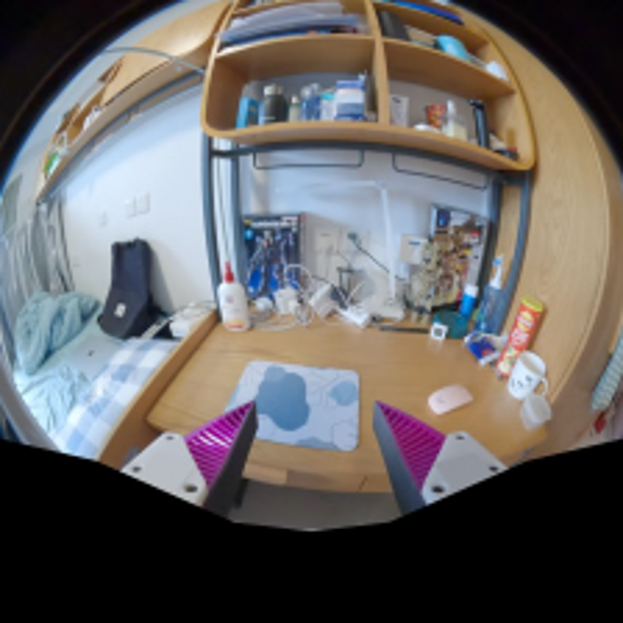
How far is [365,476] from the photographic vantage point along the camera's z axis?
0.346 meters

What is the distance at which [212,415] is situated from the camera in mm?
438

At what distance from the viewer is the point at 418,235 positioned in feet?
2.431

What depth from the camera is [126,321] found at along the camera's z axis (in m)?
0.883

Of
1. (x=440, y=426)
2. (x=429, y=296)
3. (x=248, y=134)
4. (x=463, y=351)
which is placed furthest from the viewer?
(x=429, y=296)

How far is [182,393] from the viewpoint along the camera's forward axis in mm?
483

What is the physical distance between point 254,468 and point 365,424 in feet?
0.742

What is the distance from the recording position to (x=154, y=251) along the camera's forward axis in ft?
3.079

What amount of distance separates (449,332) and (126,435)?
88.9 cm

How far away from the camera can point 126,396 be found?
47.2cm

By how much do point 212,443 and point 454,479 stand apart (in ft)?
0.348

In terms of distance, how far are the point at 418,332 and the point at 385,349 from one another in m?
0.147

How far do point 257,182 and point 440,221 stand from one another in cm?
61.8

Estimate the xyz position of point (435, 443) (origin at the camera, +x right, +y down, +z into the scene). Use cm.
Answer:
(5.9, 6.3, 9.2)

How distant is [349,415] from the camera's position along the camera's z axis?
1.447 feet

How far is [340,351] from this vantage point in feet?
2.035

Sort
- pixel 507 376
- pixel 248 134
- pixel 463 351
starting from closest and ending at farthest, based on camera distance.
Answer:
pixel 248 134 → pixel 507 376 → pixel 463 351

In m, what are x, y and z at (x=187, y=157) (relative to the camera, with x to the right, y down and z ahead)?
(-0.488, -0.603, 0.714)

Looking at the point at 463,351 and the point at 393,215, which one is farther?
the point at 393,215

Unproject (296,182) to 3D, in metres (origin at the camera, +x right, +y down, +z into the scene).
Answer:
(-0.053, -0.426, 0.726)

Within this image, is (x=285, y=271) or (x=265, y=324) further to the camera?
(x=285, y=271)

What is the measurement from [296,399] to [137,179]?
3.736 feet

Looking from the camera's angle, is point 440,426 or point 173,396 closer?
point 440,426
